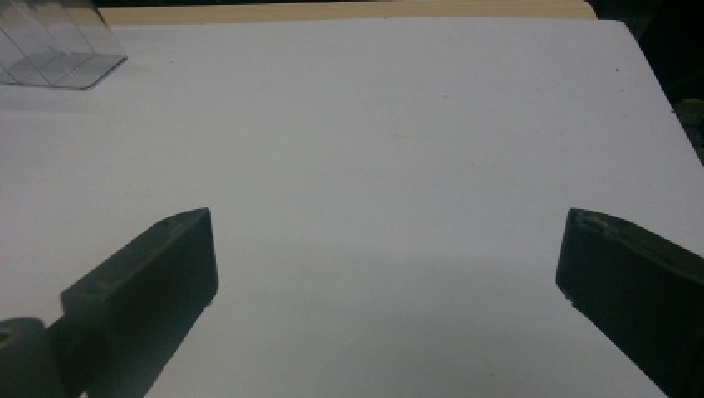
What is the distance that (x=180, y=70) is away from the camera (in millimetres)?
334

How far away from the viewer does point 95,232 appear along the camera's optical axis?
21.4 centimetres

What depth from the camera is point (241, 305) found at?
171mm

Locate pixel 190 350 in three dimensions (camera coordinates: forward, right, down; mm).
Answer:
(160, -72, 68)

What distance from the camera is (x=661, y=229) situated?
0.555ft

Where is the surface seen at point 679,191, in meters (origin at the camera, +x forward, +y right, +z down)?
(0.181, 0.166, -0.003)

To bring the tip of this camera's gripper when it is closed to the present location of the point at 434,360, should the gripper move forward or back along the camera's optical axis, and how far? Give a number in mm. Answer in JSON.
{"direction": "forward", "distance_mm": 33}

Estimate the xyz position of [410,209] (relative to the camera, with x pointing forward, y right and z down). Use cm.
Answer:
(19.5, 3.2, 0.6)

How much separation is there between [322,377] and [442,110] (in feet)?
0.592

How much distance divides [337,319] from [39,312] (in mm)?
156

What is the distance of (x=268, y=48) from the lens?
0.334m

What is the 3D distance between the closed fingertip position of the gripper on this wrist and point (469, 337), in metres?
0.075

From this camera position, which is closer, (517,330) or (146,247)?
(146,247)

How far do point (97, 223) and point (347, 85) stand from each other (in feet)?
0.634

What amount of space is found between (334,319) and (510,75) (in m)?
0.213

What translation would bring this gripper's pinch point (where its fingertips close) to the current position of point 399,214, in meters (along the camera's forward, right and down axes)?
(0.081, 0.017, 0.002)

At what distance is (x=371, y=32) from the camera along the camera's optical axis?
1.081 feet

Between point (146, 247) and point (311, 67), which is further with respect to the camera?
point (311, 67)

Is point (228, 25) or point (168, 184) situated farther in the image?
point (228, 25)

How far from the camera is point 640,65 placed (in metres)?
0.251

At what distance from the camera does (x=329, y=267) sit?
179 millimetres

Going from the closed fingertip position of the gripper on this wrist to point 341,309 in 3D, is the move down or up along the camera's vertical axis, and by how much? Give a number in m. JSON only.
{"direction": "down", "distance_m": 0.044}

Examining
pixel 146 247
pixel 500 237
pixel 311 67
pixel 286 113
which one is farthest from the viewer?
pixel 311 67

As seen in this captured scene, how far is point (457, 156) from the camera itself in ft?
0.708

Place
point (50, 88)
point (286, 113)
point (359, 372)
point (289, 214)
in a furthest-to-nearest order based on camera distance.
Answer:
1. point (50, 88)
2. point (286, 113)
3. point (289, 214)
4. point (359, 372)

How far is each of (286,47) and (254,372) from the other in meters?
0.281

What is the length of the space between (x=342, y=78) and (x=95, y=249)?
0.667 feet
